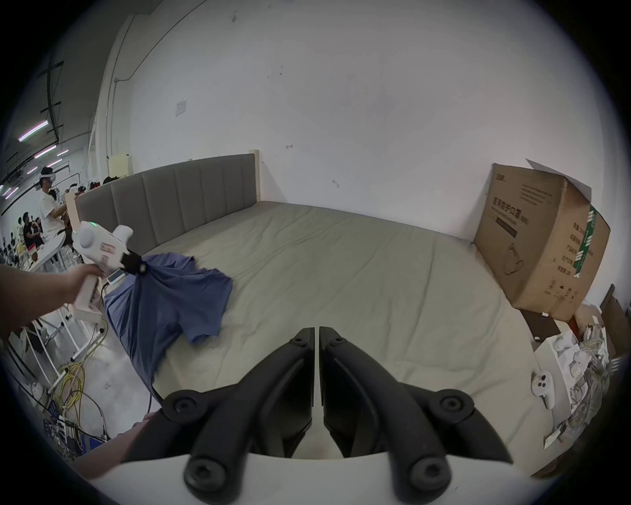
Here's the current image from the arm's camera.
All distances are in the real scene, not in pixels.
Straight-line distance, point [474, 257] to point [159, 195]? Roughly 150.6 centimetres.
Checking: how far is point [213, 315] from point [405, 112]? Roughly 120.6 centimetres.
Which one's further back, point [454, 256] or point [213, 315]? Point [454, 256].
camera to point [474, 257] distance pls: Roughly 69.8 centimetres.
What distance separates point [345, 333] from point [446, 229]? Roughly 96.2 centimetres.
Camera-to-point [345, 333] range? Roughly 37.2 centimetres.
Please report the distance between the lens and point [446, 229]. Roughly 93.5 centimetres.
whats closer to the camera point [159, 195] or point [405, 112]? Point [159, 195].
